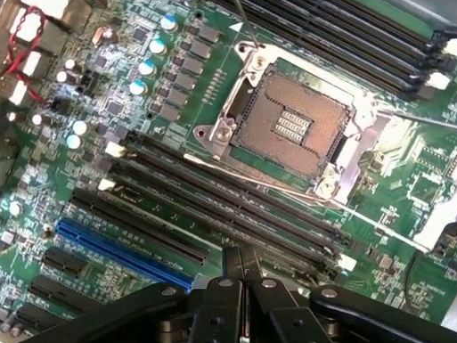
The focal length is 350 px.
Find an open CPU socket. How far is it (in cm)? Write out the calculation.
Pixel: (289, 118)
Edge pixels: (230, 93), (359, 158)
Size in pixels = sqrt((359 - 230)**2 + (158 - 93)**2) = 144 px
True size ~ 8.5 cm
Depth = focal length * true size / size in pixels = 350 * 8.5 / 144 = 20.7 cm
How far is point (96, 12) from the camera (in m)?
0.209
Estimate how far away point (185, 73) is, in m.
0.209
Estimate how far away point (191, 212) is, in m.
0.214
